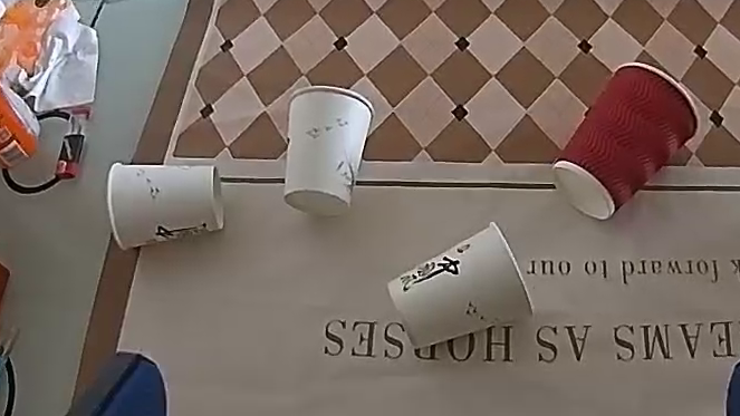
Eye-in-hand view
[INFO] the toppled paper cup depth (from camera): 47.4 centimeters
[INFO] the printed lettering depth (from camera): 50.9 centimeters
[INFO] estimated width of the toppled paper cup: 6.2 centimeters
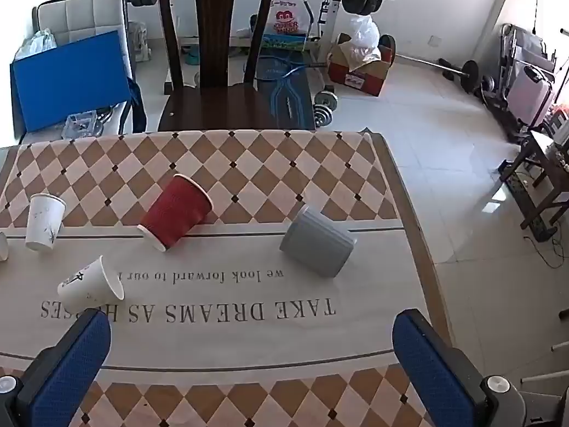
[INFO] the red ribbed cup near (x=175, y=211) depth (from camera): 52.9 centimeters
[INFO] the grey cup near (x=319, y=242) depth (from camera): 51.0 centimeters
[INFO] estimated width of the grey cup near (x=319, y=242): 10.3 centimeters
